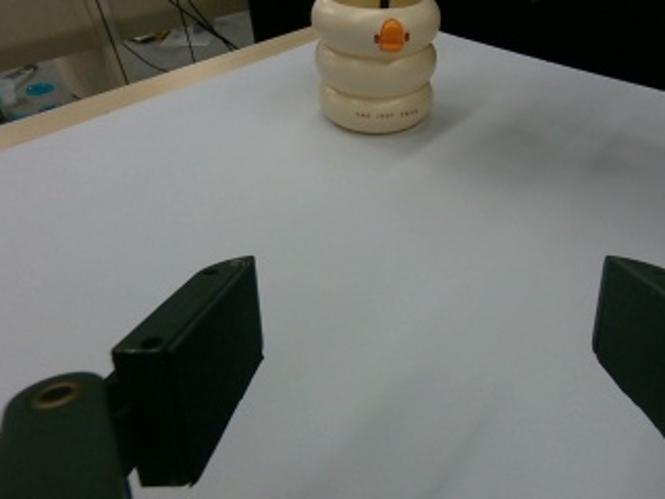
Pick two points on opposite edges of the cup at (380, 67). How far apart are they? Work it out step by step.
True span ≈ 9.5 cm
Endpoints: (318, 67), (435, 67)
Apparent span = 435 - 318 = 117 px
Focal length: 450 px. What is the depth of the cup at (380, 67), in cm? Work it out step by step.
Depth = focal length · true span / apparent span = 450 · 9.5 / 117 = 36.5 cm
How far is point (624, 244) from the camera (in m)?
0.30
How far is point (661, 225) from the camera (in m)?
0.32
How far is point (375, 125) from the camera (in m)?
0.38
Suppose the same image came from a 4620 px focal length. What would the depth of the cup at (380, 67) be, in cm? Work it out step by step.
Depth = focal length · true span / apparent span = 4620 · 9.5 / 117 = 375.1 cm
